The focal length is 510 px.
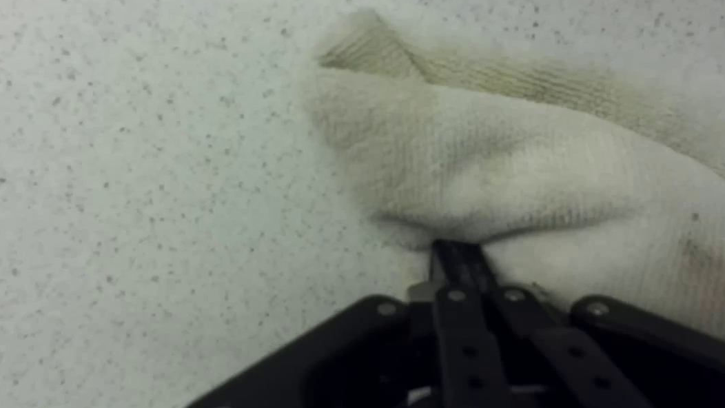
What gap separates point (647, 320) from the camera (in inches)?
4.51

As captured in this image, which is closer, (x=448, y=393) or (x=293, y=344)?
(x=448, y=393)

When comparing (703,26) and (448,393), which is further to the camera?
(703,26)

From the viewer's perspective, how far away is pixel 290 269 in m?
0.18

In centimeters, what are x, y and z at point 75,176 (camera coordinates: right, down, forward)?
(-10.4, -1.0, 18.4)

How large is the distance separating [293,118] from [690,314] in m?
0.14

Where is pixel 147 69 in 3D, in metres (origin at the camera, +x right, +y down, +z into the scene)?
(-0.075, -0.047, 0.176)

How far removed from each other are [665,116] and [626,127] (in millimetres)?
12

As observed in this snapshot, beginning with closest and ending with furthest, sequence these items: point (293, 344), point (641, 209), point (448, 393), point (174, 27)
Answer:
point (448, 393) < point (293, 344) < point (641, 209) < point (174, 27)

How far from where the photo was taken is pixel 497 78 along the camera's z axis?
0.17m

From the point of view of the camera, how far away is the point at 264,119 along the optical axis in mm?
177

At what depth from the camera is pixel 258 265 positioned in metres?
0.19

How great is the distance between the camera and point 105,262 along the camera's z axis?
188 millimetres

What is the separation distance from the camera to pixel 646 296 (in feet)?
0.48

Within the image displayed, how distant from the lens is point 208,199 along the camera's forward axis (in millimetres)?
182

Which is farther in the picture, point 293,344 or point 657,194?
point 657,194

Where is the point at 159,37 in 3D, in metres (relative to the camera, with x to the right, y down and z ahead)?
(-0.070, -0.057, 0.174)

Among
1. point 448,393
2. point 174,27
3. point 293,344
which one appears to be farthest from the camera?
point 174,27

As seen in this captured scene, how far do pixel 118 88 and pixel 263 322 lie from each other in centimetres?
9.9

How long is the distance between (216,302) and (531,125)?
127 mm

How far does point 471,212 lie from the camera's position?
152 mm

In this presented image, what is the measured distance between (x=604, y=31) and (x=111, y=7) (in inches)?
6.51

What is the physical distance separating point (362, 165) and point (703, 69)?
118 millimetres
